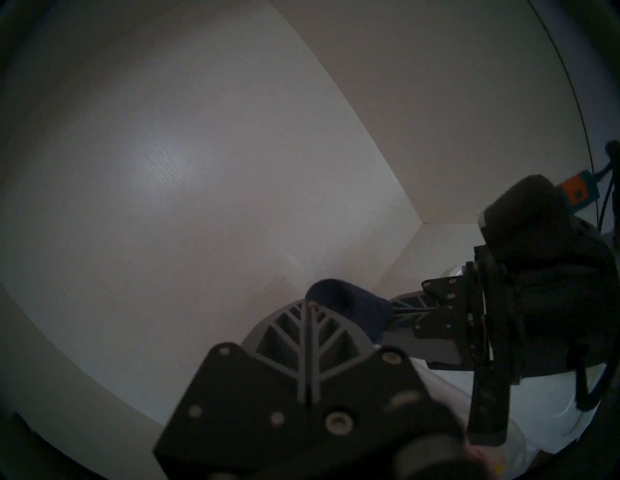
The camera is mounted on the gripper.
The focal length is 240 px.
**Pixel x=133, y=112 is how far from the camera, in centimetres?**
about 43.8 centimetres

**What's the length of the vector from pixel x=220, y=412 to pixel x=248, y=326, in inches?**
about 22.2 inches

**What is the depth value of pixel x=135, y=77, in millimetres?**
about 429 millimetres

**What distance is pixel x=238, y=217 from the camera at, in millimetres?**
about 551 millimetres

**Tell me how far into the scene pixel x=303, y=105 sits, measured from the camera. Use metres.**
about 0.606 metres

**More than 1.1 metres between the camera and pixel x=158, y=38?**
no

